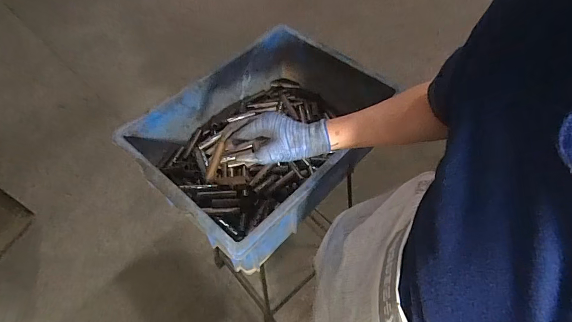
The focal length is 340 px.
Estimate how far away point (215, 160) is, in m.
0.539
